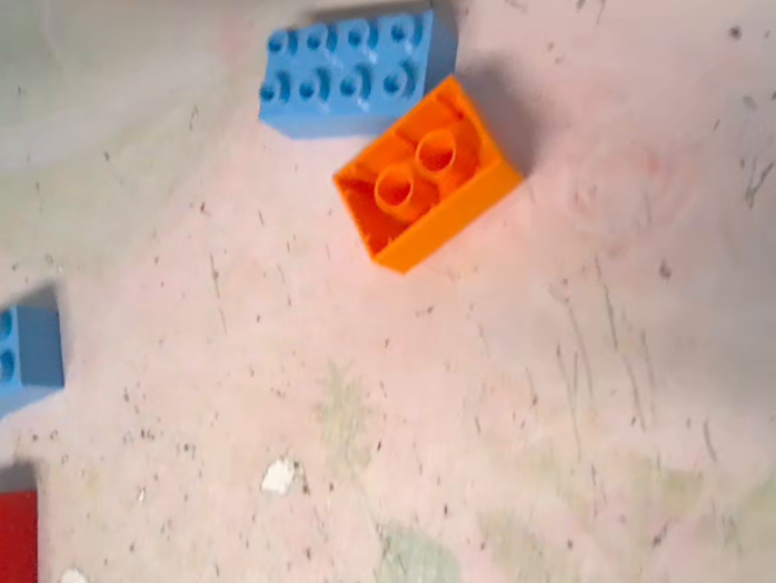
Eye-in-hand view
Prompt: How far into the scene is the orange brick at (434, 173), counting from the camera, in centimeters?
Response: approx. 22.4 cm

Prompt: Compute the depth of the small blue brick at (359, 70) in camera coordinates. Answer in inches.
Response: approx. 9.5 in

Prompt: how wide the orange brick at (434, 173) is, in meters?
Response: approx. 0.049 m

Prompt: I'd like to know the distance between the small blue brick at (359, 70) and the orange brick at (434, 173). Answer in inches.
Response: approx. 1.7 in

